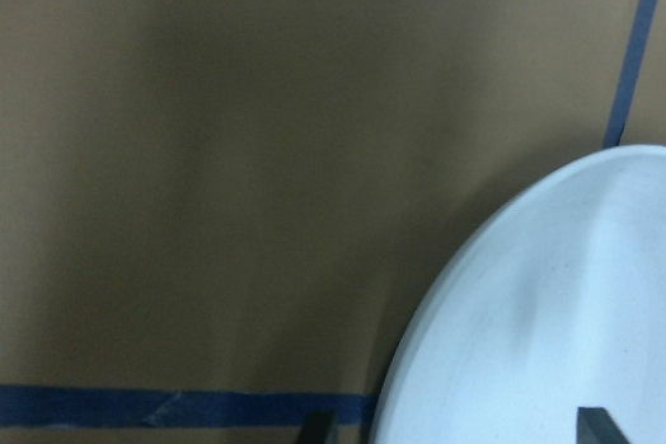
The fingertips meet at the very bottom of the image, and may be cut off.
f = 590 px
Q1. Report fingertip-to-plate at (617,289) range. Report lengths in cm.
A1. 10 centimeters

